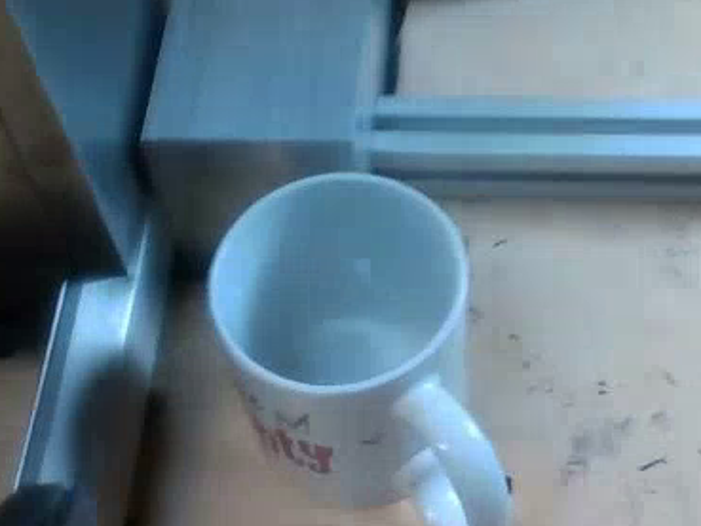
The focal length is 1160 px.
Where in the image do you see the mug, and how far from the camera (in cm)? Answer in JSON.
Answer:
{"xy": [333, 327], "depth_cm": 42.8}

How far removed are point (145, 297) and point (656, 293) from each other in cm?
19.6

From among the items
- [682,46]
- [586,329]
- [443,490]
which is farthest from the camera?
[682,46]

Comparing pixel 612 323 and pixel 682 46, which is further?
pixel 682 46

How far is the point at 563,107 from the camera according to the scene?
466mm

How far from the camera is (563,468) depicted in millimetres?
414

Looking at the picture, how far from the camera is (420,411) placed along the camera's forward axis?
342 millimetres

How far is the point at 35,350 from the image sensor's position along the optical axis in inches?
15.53

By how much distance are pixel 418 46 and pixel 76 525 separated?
17.79 inches

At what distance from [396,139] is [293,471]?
0.14 meters

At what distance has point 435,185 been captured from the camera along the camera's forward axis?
1.563 ft

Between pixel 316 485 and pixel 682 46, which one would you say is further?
pixel 682 46

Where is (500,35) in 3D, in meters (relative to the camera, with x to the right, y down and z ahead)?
(0.068, -0.104, 0.531)

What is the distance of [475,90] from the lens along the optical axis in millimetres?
515

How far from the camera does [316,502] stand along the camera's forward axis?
16.39 inches

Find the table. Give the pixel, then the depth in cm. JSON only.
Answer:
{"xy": [675, 384], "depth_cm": 42.8}

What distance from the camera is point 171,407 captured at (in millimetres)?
444

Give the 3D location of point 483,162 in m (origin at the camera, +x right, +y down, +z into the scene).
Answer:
(0.053, -0.040, 0.461)

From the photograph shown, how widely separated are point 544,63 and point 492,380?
16.1cm
